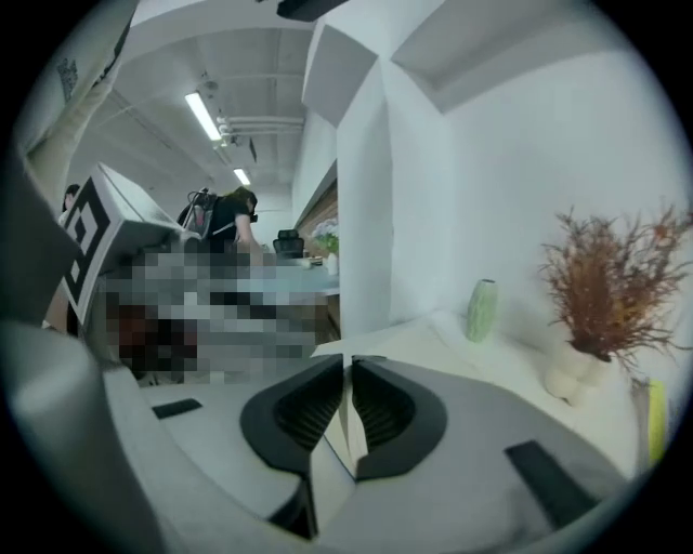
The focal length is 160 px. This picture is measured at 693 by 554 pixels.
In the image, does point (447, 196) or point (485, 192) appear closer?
point (485, 192)

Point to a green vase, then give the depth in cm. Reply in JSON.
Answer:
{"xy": [481, 310], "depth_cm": 24.9}

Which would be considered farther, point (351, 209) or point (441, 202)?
point (351, 209)

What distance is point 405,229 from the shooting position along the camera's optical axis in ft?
1.10

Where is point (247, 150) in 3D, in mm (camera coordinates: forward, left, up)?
(2320, 1855, 2318)

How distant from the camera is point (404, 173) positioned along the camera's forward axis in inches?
12.06

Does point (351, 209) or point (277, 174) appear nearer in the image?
point (351, 209)

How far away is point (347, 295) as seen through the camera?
2.178ft

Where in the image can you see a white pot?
(575, 374)

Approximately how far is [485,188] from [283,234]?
8.661ft

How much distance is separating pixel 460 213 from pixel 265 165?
4282 millimetres

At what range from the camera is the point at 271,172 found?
3.55 meters

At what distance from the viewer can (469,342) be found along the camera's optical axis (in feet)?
0.89

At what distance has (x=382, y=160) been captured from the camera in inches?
12.74

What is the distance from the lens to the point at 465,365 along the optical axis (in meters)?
0.22

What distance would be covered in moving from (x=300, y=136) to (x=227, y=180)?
2.97 m

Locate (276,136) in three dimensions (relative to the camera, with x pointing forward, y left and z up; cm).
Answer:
(218.9, 121.7, 239.6)

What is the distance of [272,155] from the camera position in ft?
9.16

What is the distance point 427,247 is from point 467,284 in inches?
5.51
